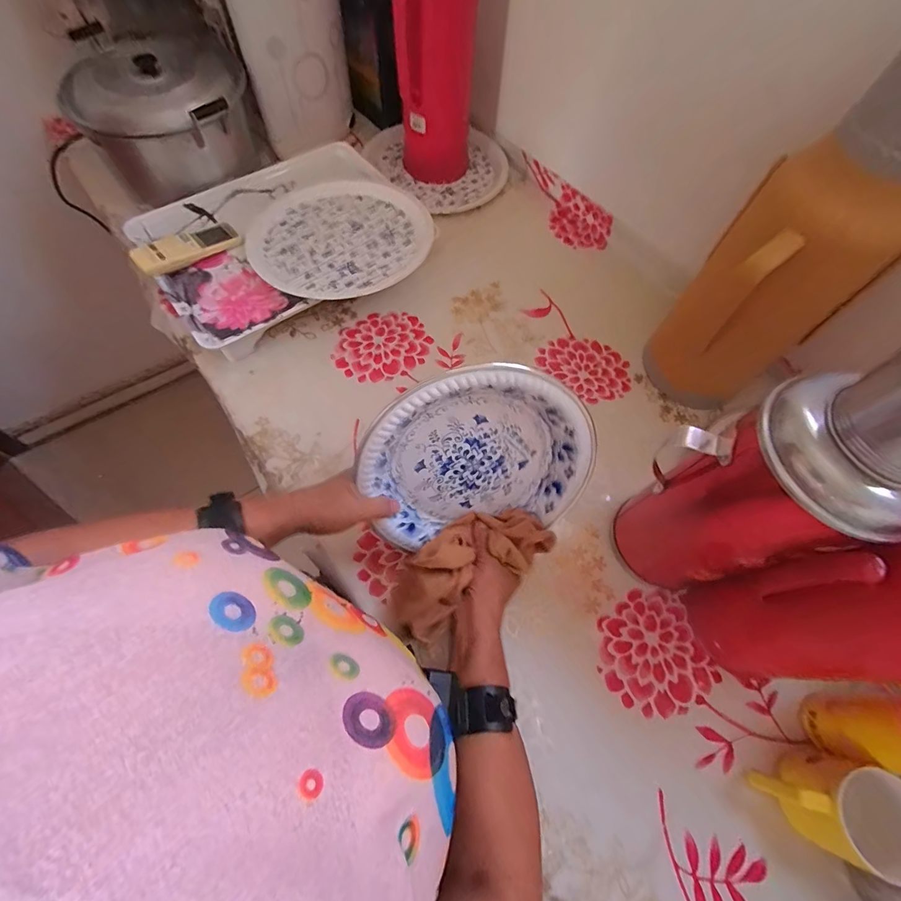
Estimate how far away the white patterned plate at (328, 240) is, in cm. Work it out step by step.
Opposite edges: (246, 255), (434, 224)
True size ~ 31.6 cm
Size in the image = sqrt((434 - 246)**2 + (255 - 224)**2) = 191 px
Focal length ~ 430 px
Distance = focal length * true size / size in the image = 430 * 31.6 / 191 = 71.1 cm
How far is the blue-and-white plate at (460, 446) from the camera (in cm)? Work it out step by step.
Opposite edges: (356, 457), (595, 457)
True size ~ 24.5 cm
Size in the image = 595 - 356 = 239 px
Distance = focal length * true size / size in the image = 430 * 24.5 / 239 = 44.1 cm
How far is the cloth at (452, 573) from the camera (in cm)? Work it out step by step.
Opposite edges: (393, 617), (538, 520)
True size ~ 18.8 cm
Size in the image = sqrt((538 - 393)**2 + (617 - 520)**2) = 174 px
Distance = focal length * true size / size in the image = 430 * 18.8 / 174 = 46.5 cm
